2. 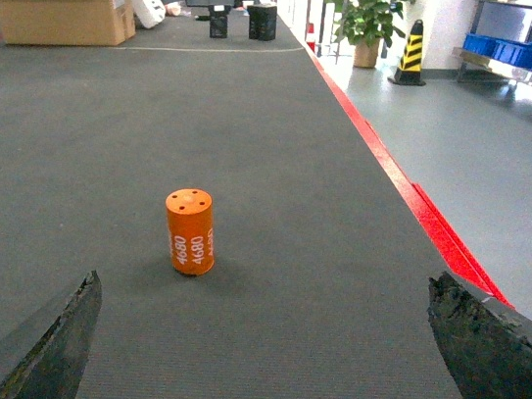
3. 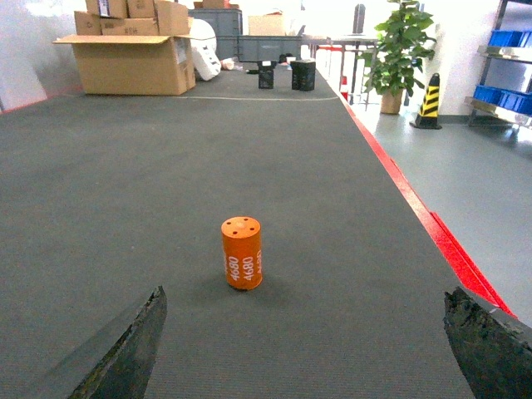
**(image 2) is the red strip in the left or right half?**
Right

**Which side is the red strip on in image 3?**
Right

